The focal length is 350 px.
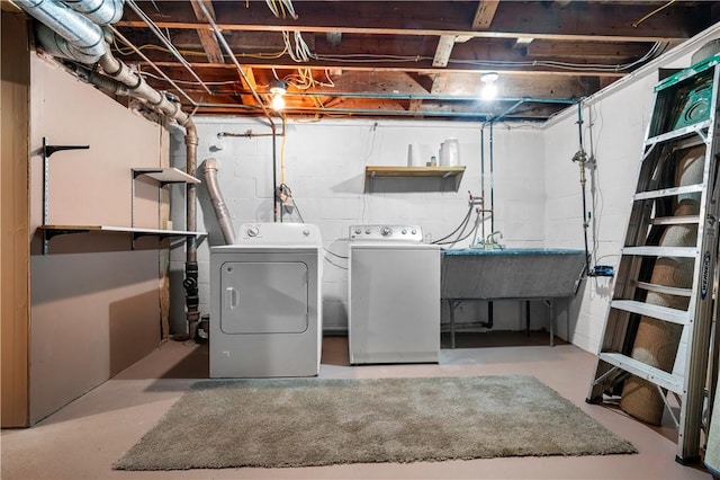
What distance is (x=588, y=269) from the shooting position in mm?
3051

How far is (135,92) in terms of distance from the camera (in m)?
2.60

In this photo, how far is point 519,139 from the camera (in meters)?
3.77

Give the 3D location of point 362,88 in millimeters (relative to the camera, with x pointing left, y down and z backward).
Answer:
(-25, -1358, -3135)

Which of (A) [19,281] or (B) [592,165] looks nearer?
(A) [19,281]

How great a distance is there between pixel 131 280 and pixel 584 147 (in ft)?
13.2

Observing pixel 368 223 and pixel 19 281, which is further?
pixel 368 223

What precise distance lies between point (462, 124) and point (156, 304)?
3505mm

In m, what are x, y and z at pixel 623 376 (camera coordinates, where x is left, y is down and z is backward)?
(-1.55, 0.80, -2.06)

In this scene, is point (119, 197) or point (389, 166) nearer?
point (119, 197)

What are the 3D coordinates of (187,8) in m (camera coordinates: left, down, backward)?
(1.04, -1.40, -2.11)

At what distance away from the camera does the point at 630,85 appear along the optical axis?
8.76 ft

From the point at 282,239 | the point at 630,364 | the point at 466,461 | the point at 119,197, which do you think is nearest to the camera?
the point at 466,461

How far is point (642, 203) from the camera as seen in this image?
1.99 m

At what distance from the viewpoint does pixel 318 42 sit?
2.61m

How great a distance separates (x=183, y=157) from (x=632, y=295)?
3.88 metres

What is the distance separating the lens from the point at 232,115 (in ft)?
11.8

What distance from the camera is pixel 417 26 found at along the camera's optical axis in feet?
7.07

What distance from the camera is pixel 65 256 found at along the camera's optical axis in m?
2.07

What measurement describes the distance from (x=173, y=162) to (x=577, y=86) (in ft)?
12.9

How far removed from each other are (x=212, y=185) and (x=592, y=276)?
357 cm

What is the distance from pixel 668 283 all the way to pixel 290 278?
2.20 meters

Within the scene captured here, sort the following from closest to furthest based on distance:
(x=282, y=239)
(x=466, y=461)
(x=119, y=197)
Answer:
(x=466, y=461), (x=119, y=197), (x=282, y=239)
